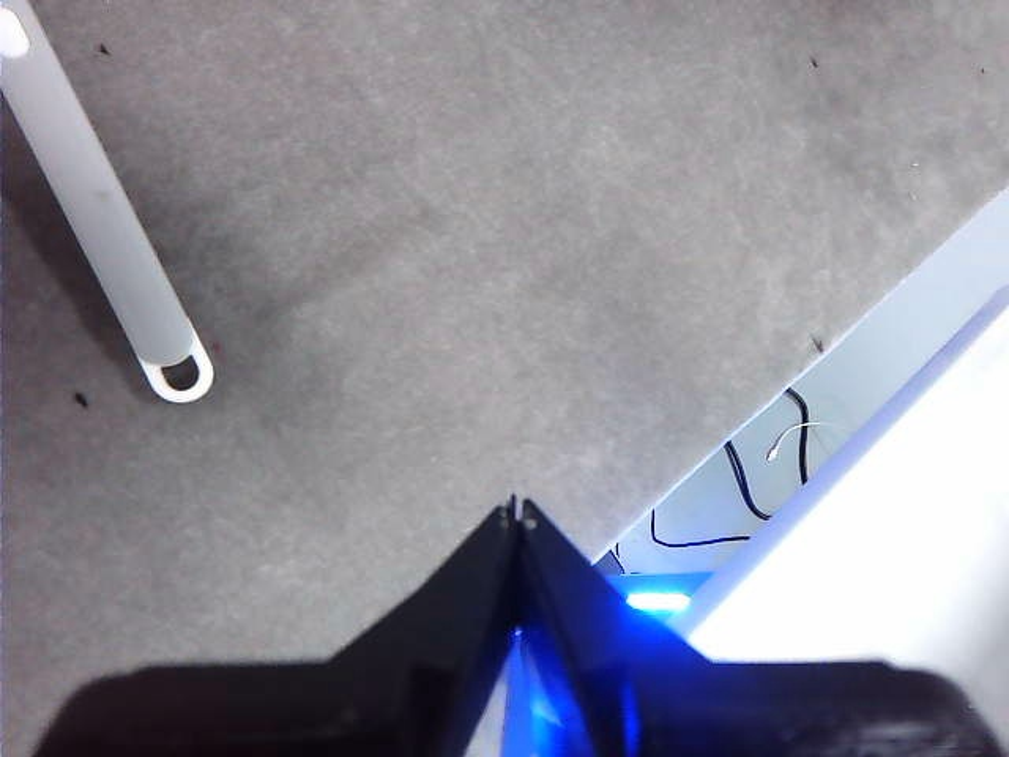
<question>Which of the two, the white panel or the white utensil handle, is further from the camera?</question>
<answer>the white panel</answer>
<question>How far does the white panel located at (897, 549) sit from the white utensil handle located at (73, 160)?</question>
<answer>about 392 mm</answer>
